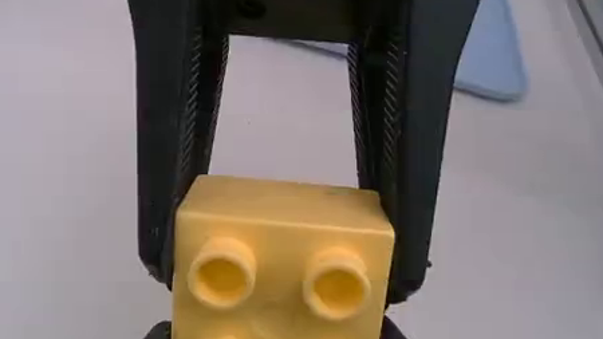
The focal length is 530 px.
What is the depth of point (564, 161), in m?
0.46
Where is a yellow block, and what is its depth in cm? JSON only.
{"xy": [282, 263], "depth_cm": 7.7}
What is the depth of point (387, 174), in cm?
8.4
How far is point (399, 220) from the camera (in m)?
0.08
